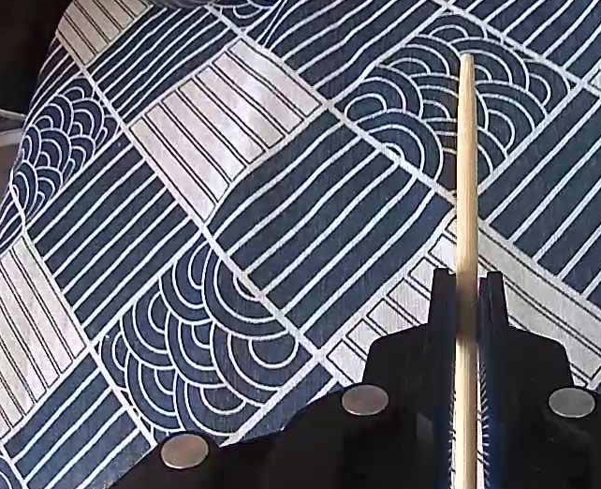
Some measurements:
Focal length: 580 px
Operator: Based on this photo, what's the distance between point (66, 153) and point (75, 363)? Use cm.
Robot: ~11cm
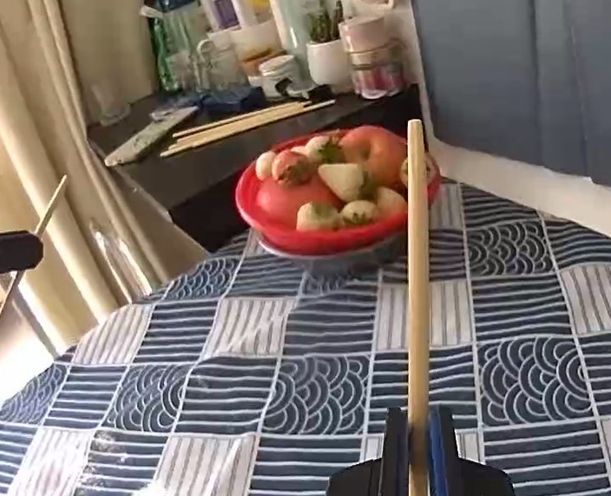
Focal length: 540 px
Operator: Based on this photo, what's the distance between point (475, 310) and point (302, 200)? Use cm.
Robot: ~16cm
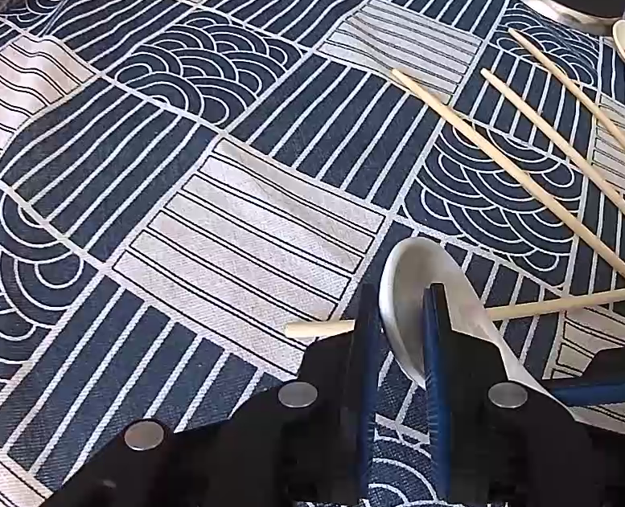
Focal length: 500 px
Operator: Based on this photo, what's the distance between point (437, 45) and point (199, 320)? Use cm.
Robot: ~19cm
